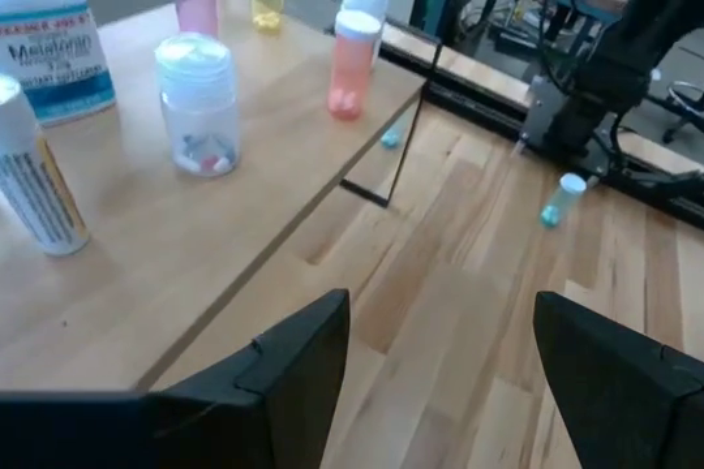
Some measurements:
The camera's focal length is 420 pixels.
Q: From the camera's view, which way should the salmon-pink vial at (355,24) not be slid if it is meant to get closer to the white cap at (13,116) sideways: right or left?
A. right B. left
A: A. right
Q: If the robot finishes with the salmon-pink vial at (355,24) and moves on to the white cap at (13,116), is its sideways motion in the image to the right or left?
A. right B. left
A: B. left
